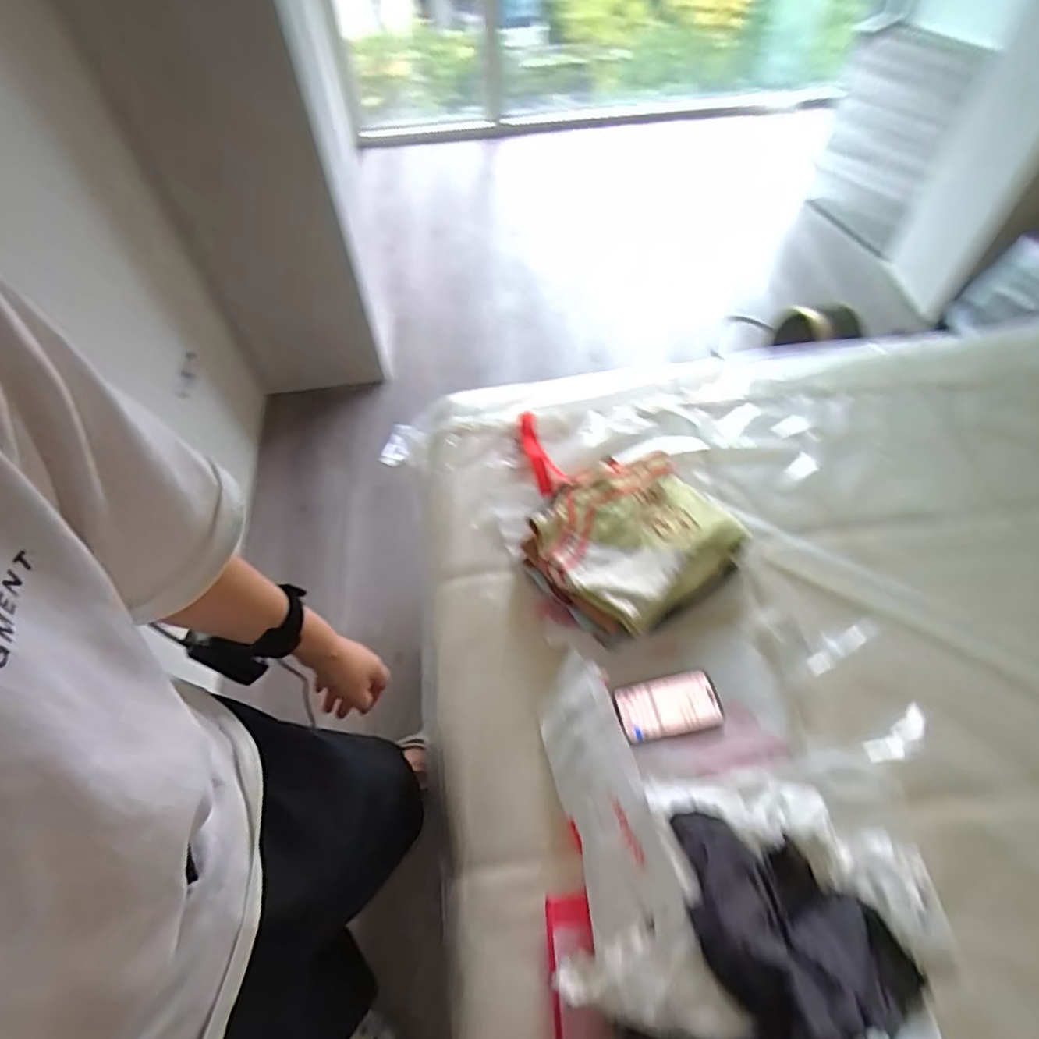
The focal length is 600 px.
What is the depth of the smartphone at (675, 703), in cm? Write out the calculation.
Edge pixels: (618, 718), (718, 696)
Real span across the view: about 14.8 cm
Span in the image = sqrt((718 - 618)^2 + (718 - 696)^2) = 102 px
Distance from the camera = focal length * real span / span in the image = 600 * 14.8 / 102 = 87.1 cm
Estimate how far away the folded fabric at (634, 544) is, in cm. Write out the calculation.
Edge pixels: (563, 481), (693, 599)
Real span across the view: about 28.6 cm
Span in the image = sqrt((693 - 563)^2 + (599 - 481)^2) = 176 px
Distance from the camera = focal length * real span / span in the image = 600 * 28.6 / 176 = 97.5 cm
